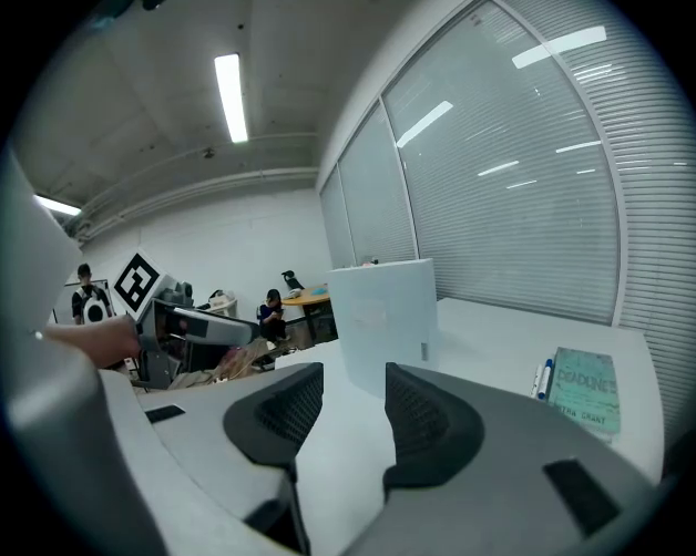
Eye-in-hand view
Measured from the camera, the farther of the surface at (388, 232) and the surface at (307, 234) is the surface at (307, 234).
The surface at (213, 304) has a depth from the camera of 2.5 m.
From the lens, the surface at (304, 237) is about 3.2 m away.
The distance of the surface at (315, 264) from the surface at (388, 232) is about 2.1 m.
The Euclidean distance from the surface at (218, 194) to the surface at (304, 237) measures 2.0 m.
